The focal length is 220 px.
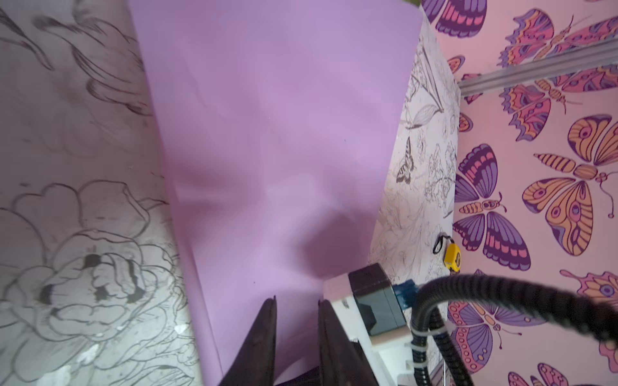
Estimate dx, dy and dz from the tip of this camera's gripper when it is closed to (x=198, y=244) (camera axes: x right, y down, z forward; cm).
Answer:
(-6.5, -1.5, 5.1)

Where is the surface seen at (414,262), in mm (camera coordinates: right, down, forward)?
(226, 134, 416)

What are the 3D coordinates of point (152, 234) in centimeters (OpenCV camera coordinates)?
(-8.5, 2.6, 12.8)

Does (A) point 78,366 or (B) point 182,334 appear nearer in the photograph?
(A) point 78,366

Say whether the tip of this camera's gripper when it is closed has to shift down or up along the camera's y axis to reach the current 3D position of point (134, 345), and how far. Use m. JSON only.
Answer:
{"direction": "down", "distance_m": 0.033}

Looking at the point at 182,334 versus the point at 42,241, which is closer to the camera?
the point at 42,241

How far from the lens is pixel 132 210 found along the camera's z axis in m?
0.121

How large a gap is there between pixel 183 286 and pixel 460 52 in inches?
29.93

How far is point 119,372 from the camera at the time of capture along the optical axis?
11.8 cm

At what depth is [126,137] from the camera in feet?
0.389

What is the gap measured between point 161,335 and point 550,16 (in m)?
0.806

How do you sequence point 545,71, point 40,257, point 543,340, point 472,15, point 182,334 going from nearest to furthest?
point 40,257 → point 182,334 → point 472,15 → point 543,340 → point 545,71

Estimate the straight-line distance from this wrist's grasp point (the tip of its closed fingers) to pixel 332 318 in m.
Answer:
0.022

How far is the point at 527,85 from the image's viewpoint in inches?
23.23

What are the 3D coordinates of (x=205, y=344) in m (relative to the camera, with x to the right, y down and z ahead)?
(-0.063, 0.101, 0.150)

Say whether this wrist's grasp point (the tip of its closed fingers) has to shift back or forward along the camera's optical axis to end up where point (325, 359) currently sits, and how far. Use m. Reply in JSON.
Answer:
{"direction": "back", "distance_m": 0.025}

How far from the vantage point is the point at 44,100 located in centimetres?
9.8

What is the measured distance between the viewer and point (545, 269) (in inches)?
20.49

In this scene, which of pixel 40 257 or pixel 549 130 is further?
pixel 549 130

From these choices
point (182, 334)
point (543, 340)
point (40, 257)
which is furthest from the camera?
point (543, 340)

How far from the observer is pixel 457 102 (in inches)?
24.69

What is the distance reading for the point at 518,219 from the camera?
1.852ft

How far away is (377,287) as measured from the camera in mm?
131

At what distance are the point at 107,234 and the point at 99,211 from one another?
0.040 feet

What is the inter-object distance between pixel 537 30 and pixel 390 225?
563 mm

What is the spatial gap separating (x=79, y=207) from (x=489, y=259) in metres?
0.821
